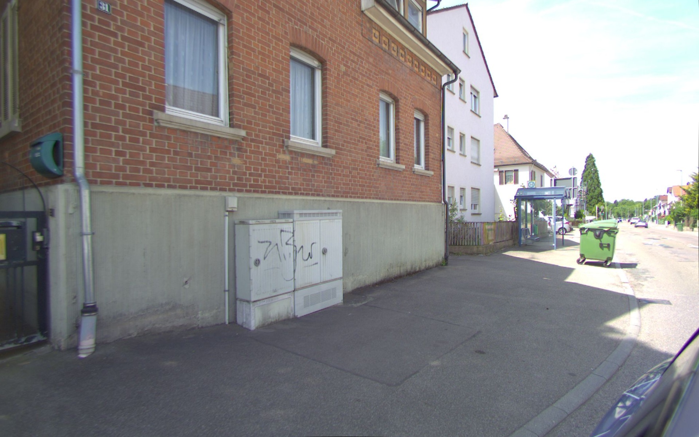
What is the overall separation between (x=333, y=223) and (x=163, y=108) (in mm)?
2819

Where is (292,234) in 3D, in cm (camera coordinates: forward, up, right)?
(508, -28, -73)

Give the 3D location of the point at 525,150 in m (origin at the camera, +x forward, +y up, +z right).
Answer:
(40.64, 6.90, 20.36)

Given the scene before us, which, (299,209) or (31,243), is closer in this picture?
(31,243)

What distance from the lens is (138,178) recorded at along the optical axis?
12.5 ft

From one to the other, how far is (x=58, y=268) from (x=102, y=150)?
1.13 meters

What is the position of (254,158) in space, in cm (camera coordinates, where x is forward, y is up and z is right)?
(506, 75, -126)

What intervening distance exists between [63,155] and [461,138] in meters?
17.5

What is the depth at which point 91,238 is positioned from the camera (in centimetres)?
332

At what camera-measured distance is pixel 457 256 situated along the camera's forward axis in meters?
12.9

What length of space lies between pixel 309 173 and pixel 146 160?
102 inches

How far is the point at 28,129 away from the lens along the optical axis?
415 centimetres

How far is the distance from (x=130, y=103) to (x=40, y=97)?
3.16 feet

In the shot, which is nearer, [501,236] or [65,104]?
[65,104]

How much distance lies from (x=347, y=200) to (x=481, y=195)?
15.6m

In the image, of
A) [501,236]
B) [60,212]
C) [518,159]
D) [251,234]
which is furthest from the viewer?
[518,159]

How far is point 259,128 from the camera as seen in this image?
202 inches

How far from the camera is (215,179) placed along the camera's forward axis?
457cm

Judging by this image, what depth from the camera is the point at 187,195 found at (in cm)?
418

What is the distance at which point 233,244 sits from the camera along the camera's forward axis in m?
4.68

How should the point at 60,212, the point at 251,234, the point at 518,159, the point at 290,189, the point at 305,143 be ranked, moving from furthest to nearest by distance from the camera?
the point at 518,159, the point at 305,143, the point at 290,189, the point at 251,234, the point at 60,212

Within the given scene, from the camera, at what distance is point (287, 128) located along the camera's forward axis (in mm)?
5959
